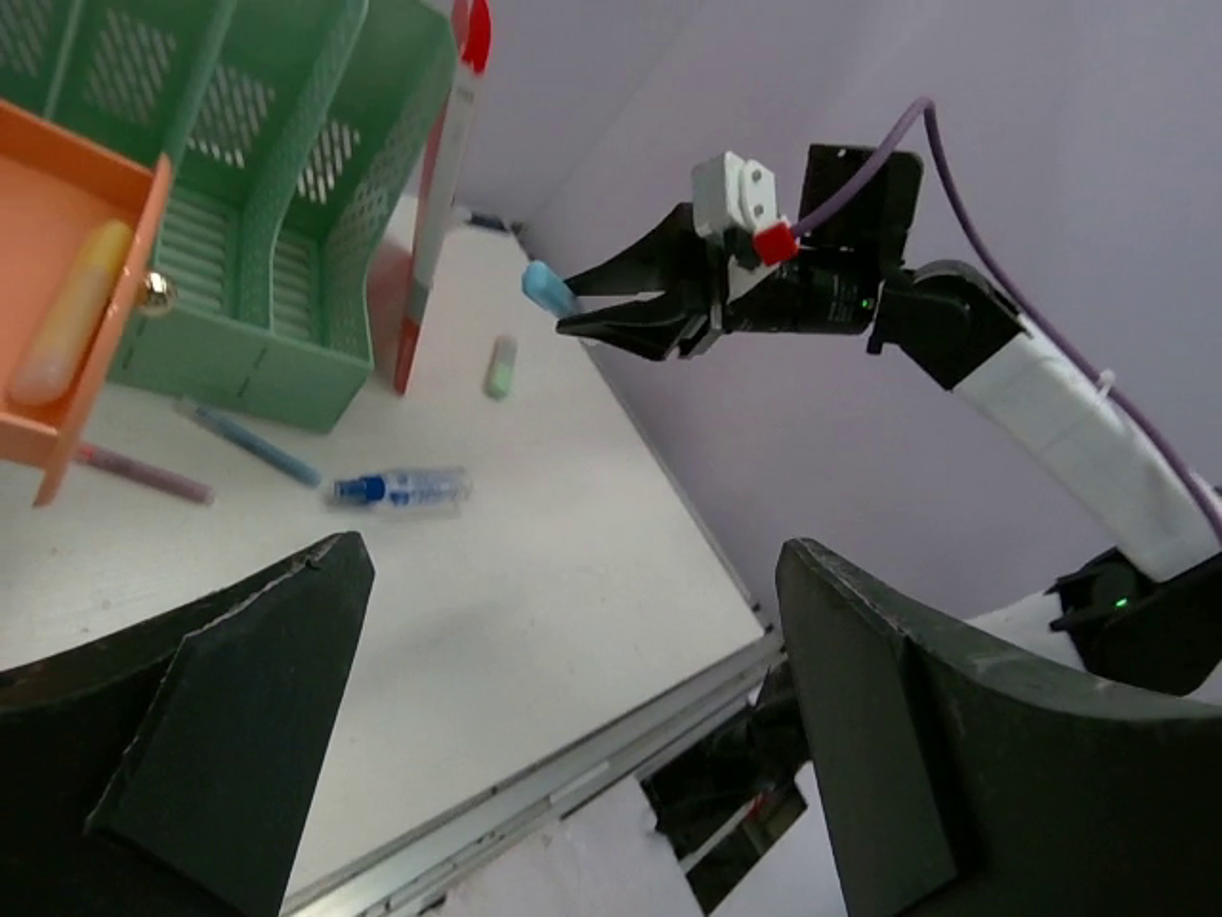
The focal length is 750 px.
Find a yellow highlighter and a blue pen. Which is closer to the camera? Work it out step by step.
Yellow highlighter: at (48, 367), depth ≈ 31.4 cm
Blue pen: at (214, 421), depth ≈ 57.8 cm
Depths: 31.4 < 57.8
Closer to the camera: yellow highlighter
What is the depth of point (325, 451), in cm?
63.8
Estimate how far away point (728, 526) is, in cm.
100.3
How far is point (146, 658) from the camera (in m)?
0.084
